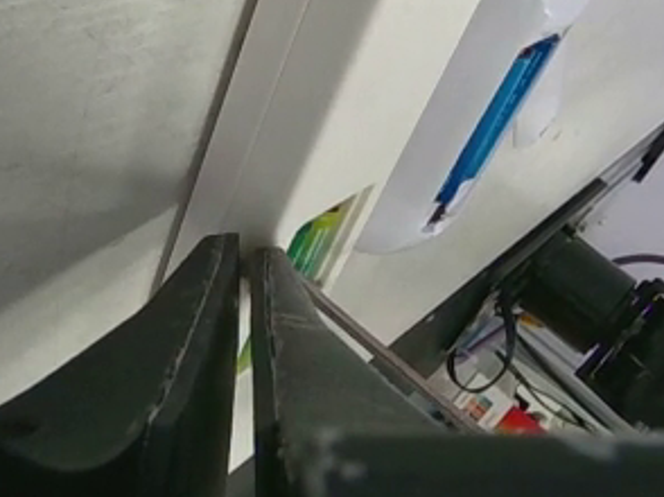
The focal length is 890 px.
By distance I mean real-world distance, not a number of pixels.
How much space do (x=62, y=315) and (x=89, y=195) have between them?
28 millimetres

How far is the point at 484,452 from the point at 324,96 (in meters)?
0.097

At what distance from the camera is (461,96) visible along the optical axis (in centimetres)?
18.8

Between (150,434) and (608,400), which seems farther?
(608,400)

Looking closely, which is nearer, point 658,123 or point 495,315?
point 495,315

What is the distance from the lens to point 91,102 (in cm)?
11.5

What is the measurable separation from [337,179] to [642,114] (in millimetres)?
516

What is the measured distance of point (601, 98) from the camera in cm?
43.7

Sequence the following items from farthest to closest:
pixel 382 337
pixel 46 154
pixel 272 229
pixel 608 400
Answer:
pixel 608 400 > pixel 382 337 > pixel 272 229 > pixel 46 154

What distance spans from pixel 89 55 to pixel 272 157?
1.47 inches

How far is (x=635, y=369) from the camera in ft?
1.841

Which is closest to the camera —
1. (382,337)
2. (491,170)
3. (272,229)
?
(272,229)

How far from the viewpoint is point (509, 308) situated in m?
0.571

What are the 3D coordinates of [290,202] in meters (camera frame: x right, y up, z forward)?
(-0.007, 0.007, 0.140)

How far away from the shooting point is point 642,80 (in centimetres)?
50.8

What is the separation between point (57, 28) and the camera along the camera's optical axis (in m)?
0.100

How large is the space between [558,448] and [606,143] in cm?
55.7

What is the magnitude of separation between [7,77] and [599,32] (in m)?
0.280

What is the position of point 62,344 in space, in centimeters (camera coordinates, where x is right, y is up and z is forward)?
(-4.8, -1.7, 15.7)

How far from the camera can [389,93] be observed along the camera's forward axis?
0.464 ft

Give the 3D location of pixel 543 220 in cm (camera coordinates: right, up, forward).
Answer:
(13.5, 1.9, 58.1)

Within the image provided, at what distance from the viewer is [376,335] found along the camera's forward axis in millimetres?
383

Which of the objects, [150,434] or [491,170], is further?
[491,170]
